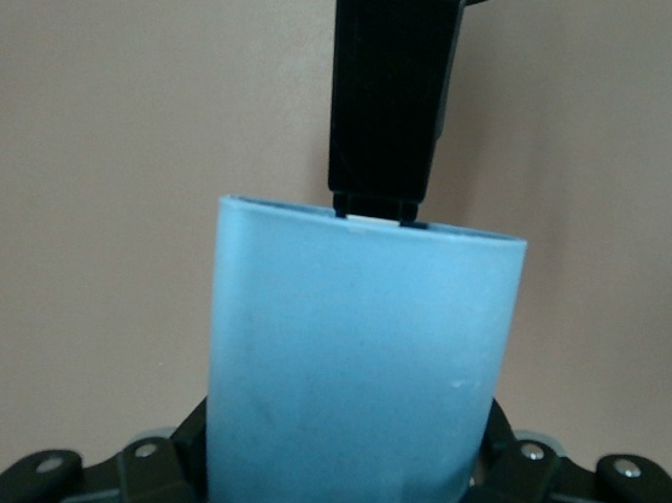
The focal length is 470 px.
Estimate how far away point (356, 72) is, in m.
0.128
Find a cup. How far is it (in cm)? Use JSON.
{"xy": [360, 331], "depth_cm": 10.5}
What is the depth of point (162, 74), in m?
0.418
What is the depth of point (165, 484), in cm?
9.4
